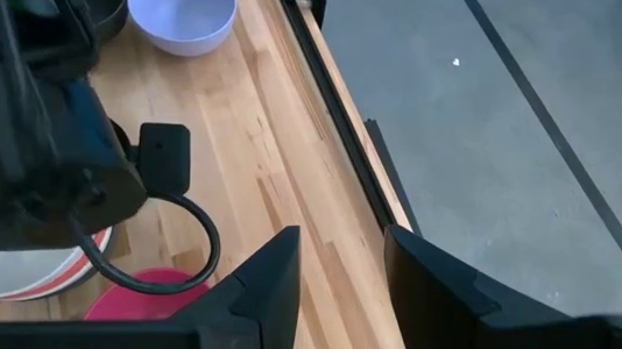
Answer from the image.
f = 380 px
Estimate depth: pixel (297, 98). I'd say 0.59 m.
Give me the range from the camera to pixel (612, 49). Close to 2.27 m.
Based on this photo, what's the distance between pixel (565, 286) and pixel (297, 98)? Best guess: 1.67 m.
